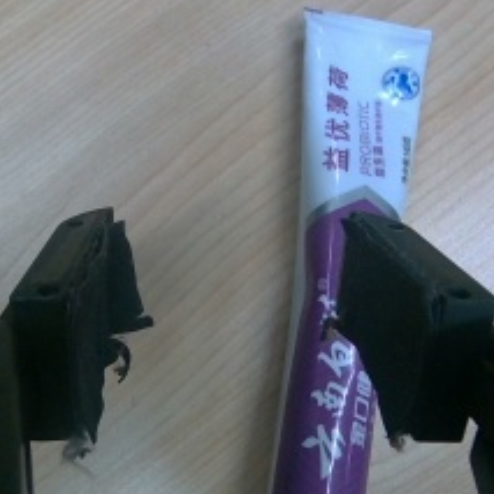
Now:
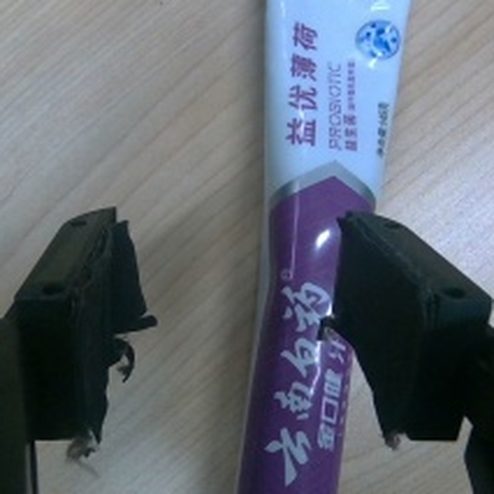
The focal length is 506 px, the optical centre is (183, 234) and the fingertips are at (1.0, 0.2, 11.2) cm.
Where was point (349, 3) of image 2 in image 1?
[376, 51]
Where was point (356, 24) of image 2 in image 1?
[381, 69]
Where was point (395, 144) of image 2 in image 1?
[414, 175]
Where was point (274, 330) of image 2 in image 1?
[310, 336]
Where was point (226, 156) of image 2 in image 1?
[264, 179]
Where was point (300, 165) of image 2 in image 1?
[334, 188]
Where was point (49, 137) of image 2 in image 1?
[103, 158]
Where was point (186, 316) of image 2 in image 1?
[224, 324]
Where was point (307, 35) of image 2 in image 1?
[339, 77]
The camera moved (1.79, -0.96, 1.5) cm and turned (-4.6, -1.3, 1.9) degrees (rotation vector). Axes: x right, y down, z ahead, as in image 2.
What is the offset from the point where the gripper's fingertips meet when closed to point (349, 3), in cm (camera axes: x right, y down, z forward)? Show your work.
Match in image 1: (376, 51)
Lens distortion: small
Corrected for the turn = (376, 51) rotated by (4.6, 1.3, -1.9) degrees = (389, -5)
Shift in x = 389 − 349 = 40 px
Pixels from centre = 389 − 183 = 206 px
Depth = (focal length × move right − pixels from centre × move ahead) ÷ shift = (506 × 1.79 − 206 × 1.5) ÷ 40 = (905.74 − 309) ÷ 40 = 596.74 ÷ 40 = 14.9 cm
Right of the camera = (x − centre x) × depth ÷ focal length = (349 − 183) × 14.9 ÷ 506 = 4.9 cm
Down from the camera = (y − centre y) × depth ÷ focal length = (3 − 234) × 14.9 ÷ 506 = -6.8 cm
From the fingertips = (right, down, depth) − fingertips = (4.9, -6.8, 14.9) − (1.0, 0.2, 11.2) = (3.9, -7.0, 3.7) cm
Is that point where the fingertips would close? no
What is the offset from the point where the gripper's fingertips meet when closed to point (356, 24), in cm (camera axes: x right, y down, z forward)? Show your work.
Match in image 1: (381, 69)
Lens distortion: small
Corrected for the turn = (381, 69) rotated by (4.6, 1.3, -1.9) degrees = (394, 14)
Shift in x = 394 − 356 = 38 px
Pixels from centre = 394 − 183 = 211 px
Depth = (focal length × move right − pixels from centre × move ahead) ÷ shift = (506 × 1.79 − 211 × 1.5) ÷ 38 = (905.74 − 316.5) ÷ 38 = 589.24 ÷ 38 = 15.5 cm
Right of the camera = (x − centre x) × depth ÷ focal length = (356 − 183) × 15.5 ÷ 506 = 5.3 cm
Down from the camera = (y − centre y) × depth ÷ focal length = (24 − 234) × 15.5 ÷ 506 = -6.4 cm
From the fingertips = (right, down, depth) − fingertips = (5.3, -6.4, 15.5) − (1.0, 0.2, 11.2) = (4.3, -6.6, 4.3) cm
Is that point where the fingertips would close? no
